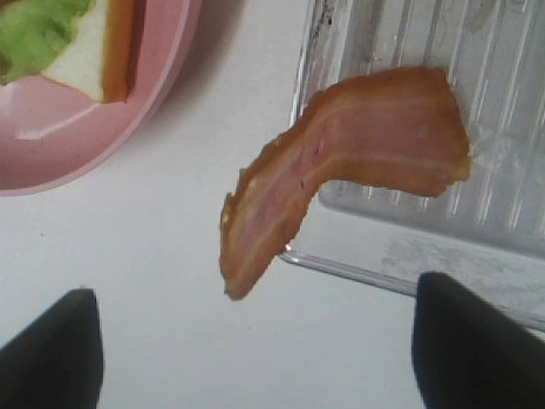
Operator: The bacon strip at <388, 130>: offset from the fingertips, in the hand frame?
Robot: 2.2 inches right, 0.3 inches up and 4.4 inches forward
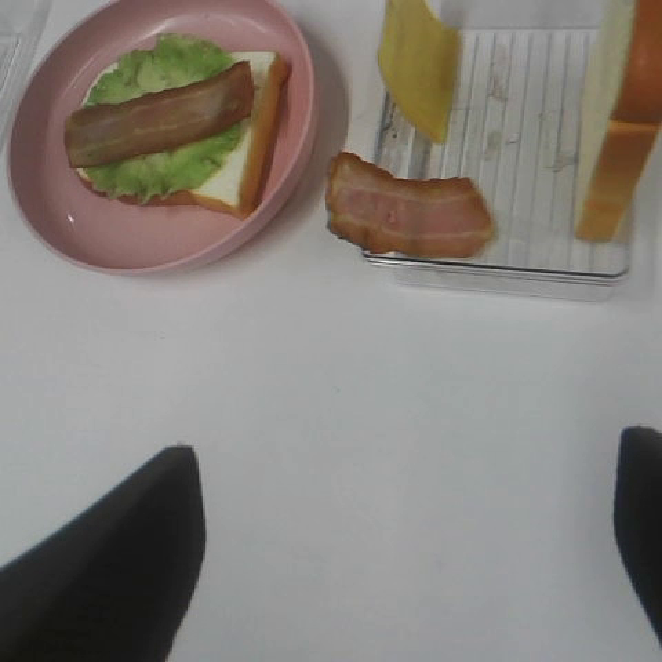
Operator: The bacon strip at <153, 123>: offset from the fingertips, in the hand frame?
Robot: 5.6 inches left, 1.0 inches up and 13.2 inches forward
